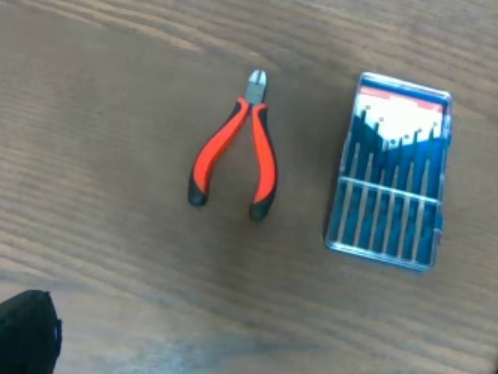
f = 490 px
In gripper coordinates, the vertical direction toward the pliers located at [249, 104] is down.
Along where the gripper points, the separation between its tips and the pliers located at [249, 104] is 252 millimeters.
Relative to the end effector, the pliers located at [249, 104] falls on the left.
